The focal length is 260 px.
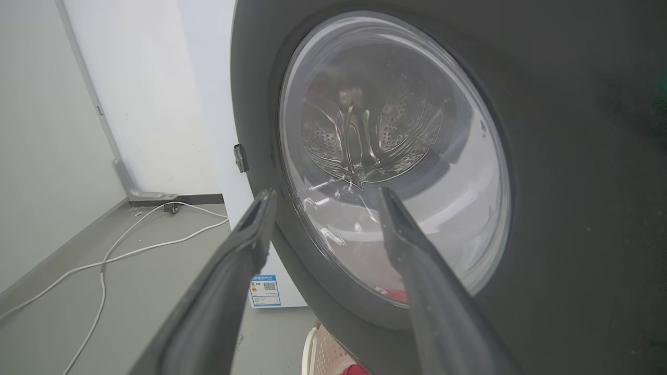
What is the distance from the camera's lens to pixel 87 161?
0.951 m

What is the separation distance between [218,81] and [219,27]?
0.257ft

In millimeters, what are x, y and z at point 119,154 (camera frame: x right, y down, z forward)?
(-922, -111, 1085)

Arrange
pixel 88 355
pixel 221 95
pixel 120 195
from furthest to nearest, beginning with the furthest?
1. pixel 120 195
2. pixel 88 355
3. pixel 221 95

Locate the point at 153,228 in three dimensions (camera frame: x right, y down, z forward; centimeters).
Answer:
(-75.0, 20.6, 106.3)

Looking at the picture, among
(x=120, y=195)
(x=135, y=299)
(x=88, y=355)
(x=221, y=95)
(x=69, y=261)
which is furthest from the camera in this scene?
(x=120, y=195)

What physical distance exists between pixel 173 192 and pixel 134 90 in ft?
1.522

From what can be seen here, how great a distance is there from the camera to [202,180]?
1160 millimetres

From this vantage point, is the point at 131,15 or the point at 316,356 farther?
the point at 131,15

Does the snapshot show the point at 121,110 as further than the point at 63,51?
Yes

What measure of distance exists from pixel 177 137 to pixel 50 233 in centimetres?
53.2

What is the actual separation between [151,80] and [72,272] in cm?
74.4

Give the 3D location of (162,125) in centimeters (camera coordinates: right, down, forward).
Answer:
(-69.4, -22.3, 103.7)

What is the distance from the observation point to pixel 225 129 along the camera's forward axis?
0.438 meters

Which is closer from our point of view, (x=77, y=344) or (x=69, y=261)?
(x=77, y=344)

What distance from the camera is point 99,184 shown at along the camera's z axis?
3.285ft

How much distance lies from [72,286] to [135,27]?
35.78 inches

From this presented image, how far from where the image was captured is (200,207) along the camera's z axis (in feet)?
3.917

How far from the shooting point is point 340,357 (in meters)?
0.535

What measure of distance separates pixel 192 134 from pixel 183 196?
1.061 ft

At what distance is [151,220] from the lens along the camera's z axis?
3.673 feet

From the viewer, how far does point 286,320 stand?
65.2 cm

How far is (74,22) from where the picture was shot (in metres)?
0.849
